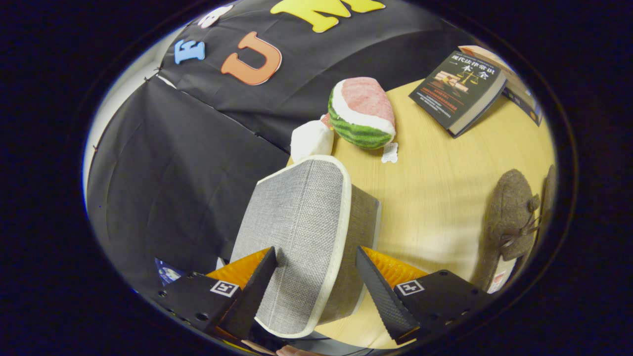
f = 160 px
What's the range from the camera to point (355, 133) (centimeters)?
30.4cm
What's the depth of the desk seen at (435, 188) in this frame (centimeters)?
21.7cm
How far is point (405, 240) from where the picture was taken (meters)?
0.213m
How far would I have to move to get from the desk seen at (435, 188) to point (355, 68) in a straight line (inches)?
22.1in
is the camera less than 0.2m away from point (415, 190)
No
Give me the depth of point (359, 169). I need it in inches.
14.7in
